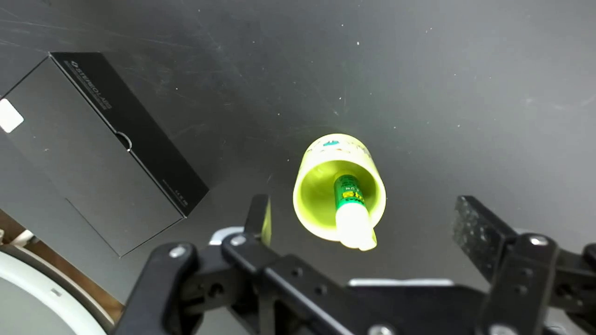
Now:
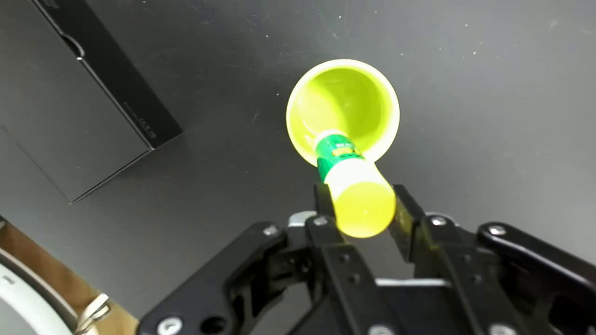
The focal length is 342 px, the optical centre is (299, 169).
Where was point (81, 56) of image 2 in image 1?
[129, 147]
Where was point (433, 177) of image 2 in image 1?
[425, 228]
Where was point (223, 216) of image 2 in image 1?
hidden
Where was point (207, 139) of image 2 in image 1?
[229, 196]
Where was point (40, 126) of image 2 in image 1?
[97, 200]
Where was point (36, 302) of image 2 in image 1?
[79, 312]
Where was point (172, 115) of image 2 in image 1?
[199, 176]
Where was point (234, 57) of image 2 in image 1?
[251, 131]
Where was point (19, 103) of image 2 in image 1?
[82, 182]
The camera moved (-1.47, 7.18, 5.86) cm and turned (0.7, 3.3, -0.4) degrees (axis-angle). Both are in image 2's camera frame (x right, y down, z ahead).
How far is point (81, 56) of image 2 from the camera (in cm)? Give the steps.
Match in image 1: (129, 147)
Lens distortion: small
Without the rotation = (129, 147) rotated by (-0.7, -3.3, 0.4) degrees = (104, 149)
Shift in y = 149 − 56 = 93 px
Pixels from centre = 149 − 169 = -20 px
Depth = (focal length × move down − pixels from centre × move ahead) / shift = (342 × 7.18 − (-20) × 5.86) / 93 = (2455.56 − (-117.2)) / 93 = 2572.76 / 93 = 27.7 cm
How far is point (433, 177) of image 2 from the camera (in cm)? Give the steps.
Match in image 1: (425, 228)
Lens distortion: small
Without the rotation = (425, 228) rotated by (-0.7, -3.3, 0.4) degrees = (403, 232)
Shift in y = 232 − 177 = 55 px
Pixels from centre = 232 − 169 = 63 px
Depth = (focal length × move down − pixels from centre × move ahead) / shift = (342 × 7.18 − 63 × 5.86) / 55 = (2455.56 − 369.18) / 55 = 2086.38 / 55 = 37.9 cm
